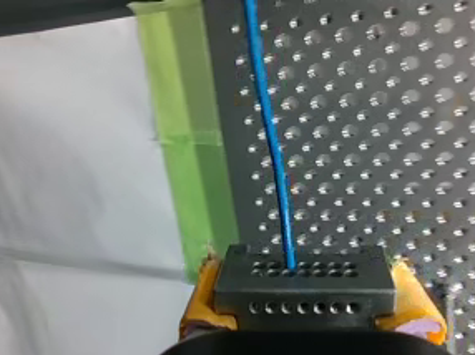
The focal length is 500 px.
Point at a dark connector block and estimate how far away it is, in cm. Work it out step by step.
Location: (304, 277)
Endpoints: (215, 286), (392, 286)
Size in the image = 392 - 215 = 177 px
Physical size ≈ 4.3 cm
Depth = focal length × physical size / size in the image = 500 × 4.3 / 177 = 12.1 cm
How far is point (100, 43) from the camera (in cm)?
36.2
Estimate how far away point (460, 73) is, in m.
0.300
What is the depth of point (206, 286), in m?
0.130
